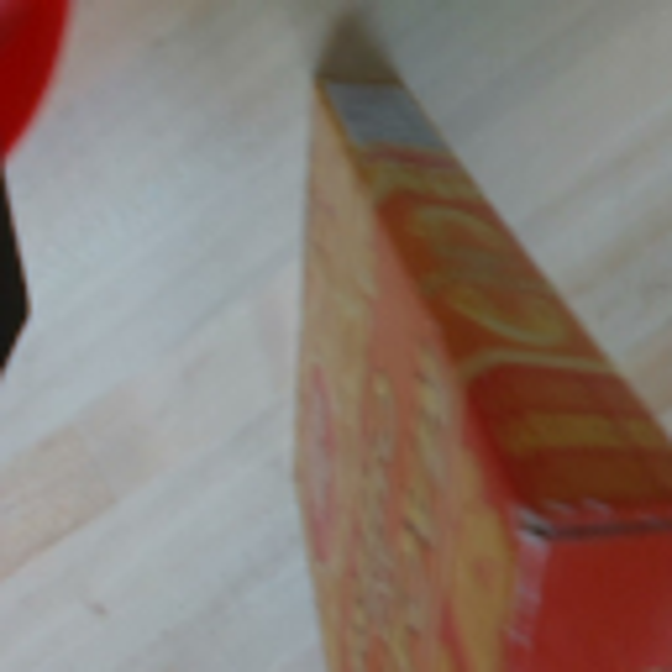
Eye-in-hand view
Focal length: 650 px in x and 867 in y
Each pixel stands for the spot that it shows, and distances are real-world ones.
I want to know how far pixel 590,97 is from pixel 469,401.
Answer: 16.9 centimeters
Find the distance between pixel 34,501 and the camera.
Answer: 24.5 centimeters
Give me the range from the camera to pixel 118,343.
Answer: 23.0 centimeters
